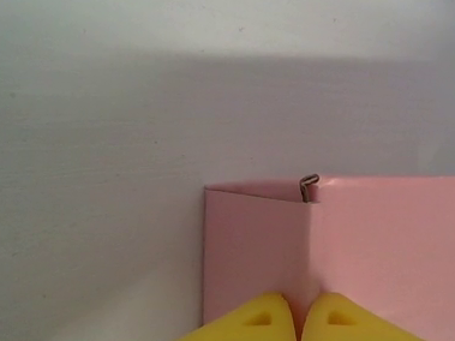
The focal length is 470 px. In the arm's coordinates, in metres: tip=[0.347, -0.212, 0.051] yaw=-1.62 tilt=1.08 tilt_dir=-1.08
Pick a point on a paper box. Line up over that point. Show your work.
Paper box: pixel (446, 279)
Spot straight below the gripper: (169, 290)
Error right in the picture ≈ 0.049 m
Error up in the picture ≈ -0.002 m
Picture right, in the arm's axes = (cos(yaw), sin(yaw)) = (cos(-1.62), sin(-1.62)) = (-0.049, -0.999)
Picture up, in the arm's axes = (-sin(yaw), cos(yaw)) = (0.999, -0.049)
Move = error right * picture right + error up * picture up = 0.049 * (-0.049, -0.999) + (-0.002) * (0.999, -0.049) = (-0.004, -0.049) m
Goal = tip + move = (0.347, -0.212) + (-0.004, -0.049) = (0.343, -0.261) m
Distance to move = sqrt((-0.004)^2 + (-0.049)^2) = 0.049 m
Lined up already (within 0.02 m)? 0.049 >= 0.02, so no
